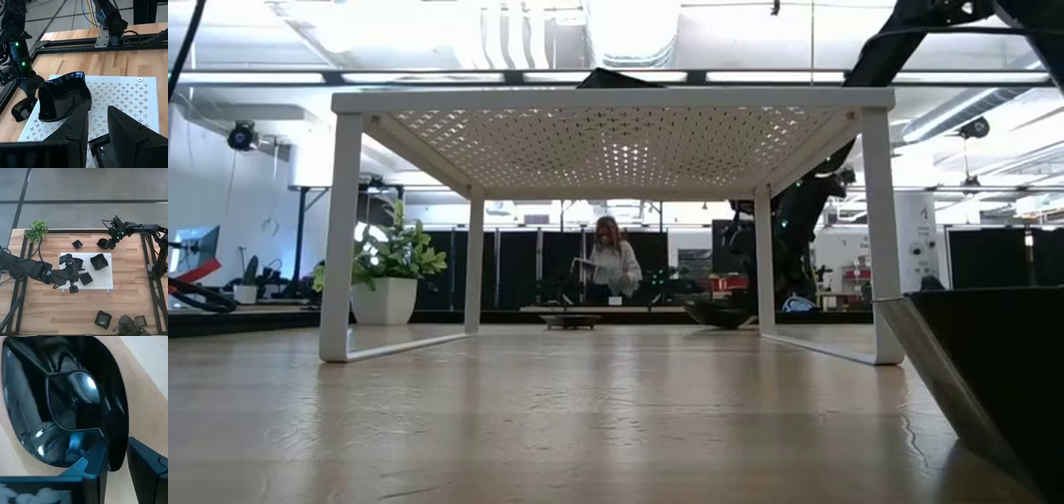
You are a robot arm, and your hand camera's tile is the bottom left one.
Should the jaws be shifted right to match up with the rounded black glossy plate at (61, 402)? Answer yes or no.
no
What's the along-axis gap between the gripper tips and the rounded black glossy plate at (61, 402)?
Ignoring sideways offset, the rounded black glossy plate at (61, 402) is ahead of the fingertips along the gripper's pointing direction by 2.4 cm.
